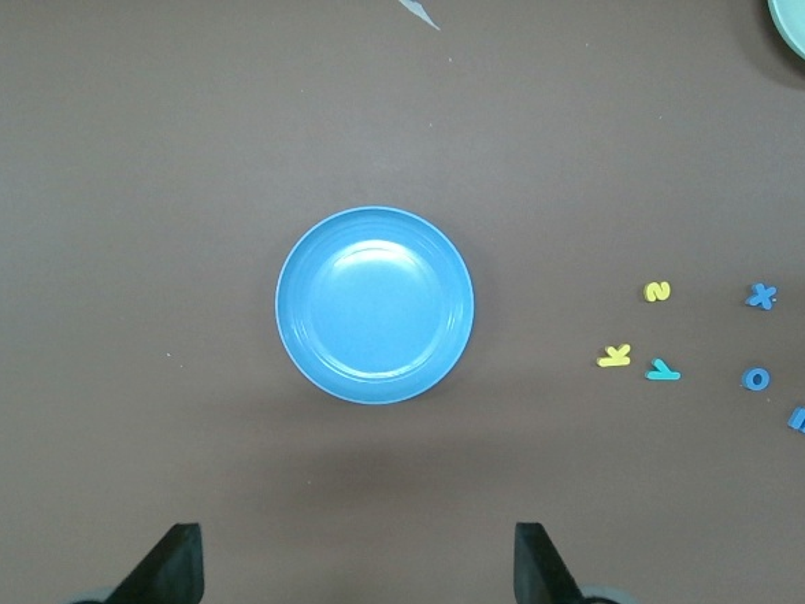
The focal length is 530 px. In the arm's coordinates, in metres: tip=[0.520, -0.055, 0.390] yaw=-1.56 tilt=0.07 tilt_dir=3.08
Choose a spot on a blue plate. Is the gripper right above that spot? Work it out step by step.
Blue plate: pixel (375, 295)
Where the gripper would land: (385, 335)
Offset right in the image ~ -0.009 m
Offset up in the image ~ 0.042 m
Image right, in the arm's axes = (cos(yaw), sin(yaw)) = (cos(-1.56), sin(-1.56)) = (0.011, -1.000)
Image up, in the arm's axes = (-sin(yaw), cos(yaw)) = (1.000, 0.011)
Move = offset right * image right + offset up * image up = -0.009 * (0.011, -1.000) + 0.042 * (1.000, 0.011) = (0.042, 0.009) m
Goal = tip + move = (0.520, -0.055) + (0.042, 0.009) = (0.562, -0.046) m
Distance to move = sqrt(0.042**2 + 0.009**2) = 0.043 m
Lined up (within 0.02 m)? 0.043 >= 0.02, so no
